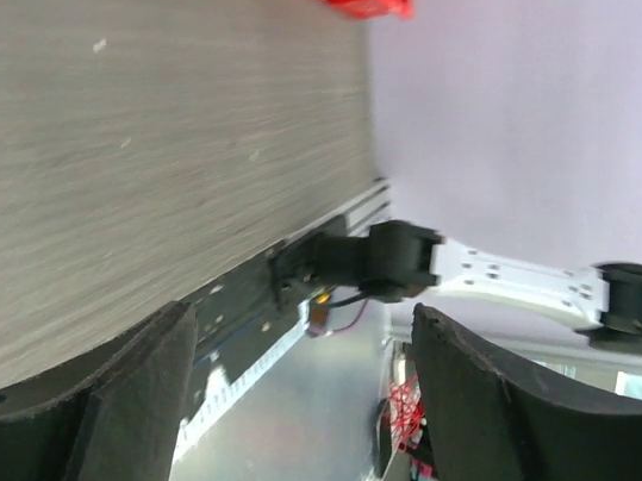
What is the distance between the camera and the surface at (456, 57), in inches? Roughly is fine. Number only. 29
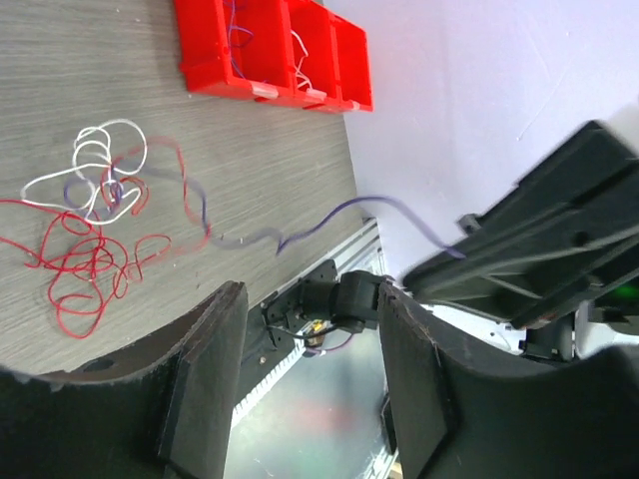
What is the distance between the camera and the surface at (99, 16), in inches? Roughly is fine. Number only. 15
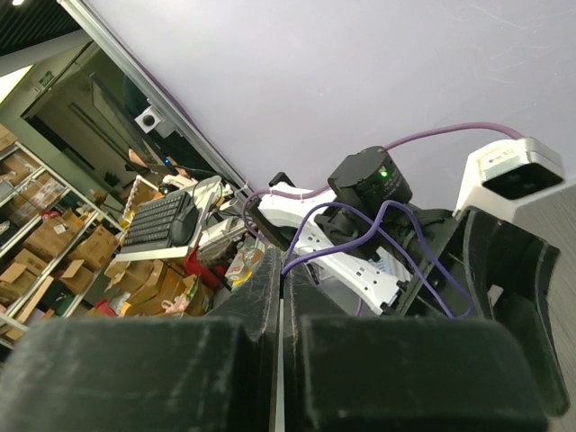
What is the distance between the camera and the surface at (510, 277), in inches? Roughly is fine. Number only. 11
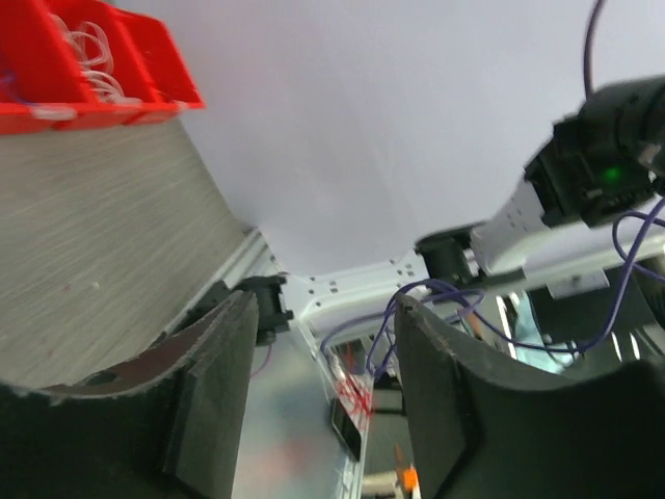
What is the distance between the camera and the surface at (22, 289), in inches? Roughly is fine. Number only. 15
